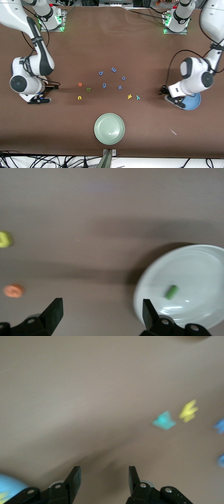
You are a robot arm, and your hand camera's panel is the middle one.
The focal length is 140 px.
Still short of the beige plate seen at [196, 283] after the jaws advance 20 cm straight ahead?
no

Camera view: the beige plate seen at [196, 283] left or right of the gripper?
right

